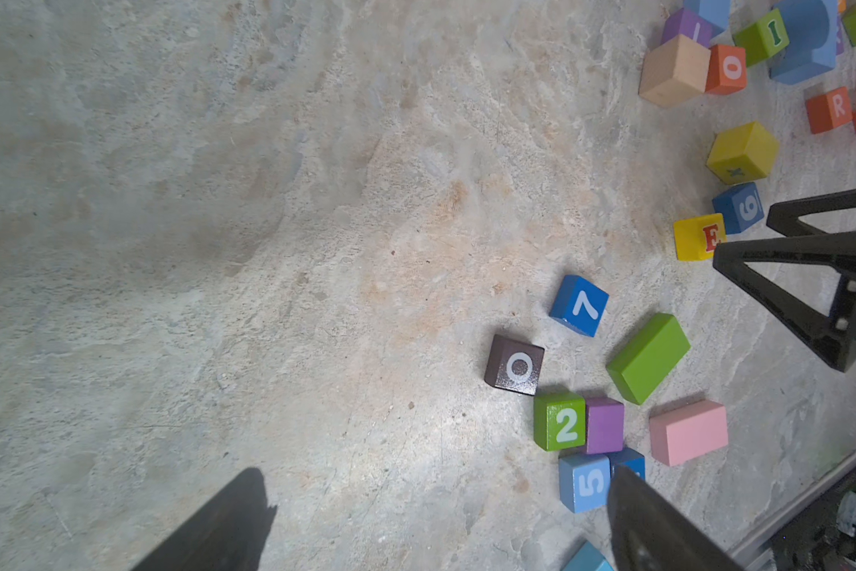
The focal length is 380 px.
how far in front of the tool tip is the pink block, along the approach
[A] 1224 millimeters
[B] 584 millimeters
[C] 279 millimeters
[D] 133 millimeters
[D]
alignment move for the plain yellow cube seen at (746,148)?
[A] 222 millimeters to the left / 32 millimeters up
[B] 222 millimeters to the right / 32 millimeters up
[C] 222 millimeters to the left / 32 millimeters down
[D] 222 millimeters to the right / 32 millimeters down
[B]
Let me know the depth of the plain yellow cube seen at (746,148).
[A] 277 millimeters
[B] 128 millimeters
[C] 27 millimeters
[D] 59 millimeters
[A]
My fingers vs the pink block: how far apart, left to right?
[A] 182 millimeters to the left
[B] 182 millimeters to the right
[B]
